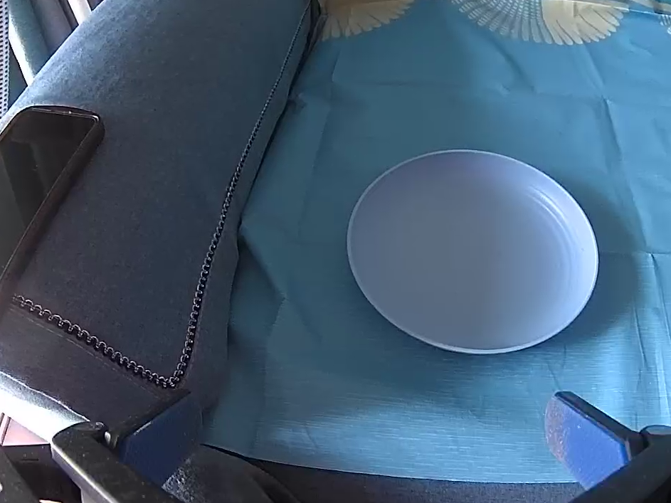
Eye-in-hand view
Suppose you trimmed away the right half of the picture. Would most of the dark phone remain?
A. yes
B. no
A

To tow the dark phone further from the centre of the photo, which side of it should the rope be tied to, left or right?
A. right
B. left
B

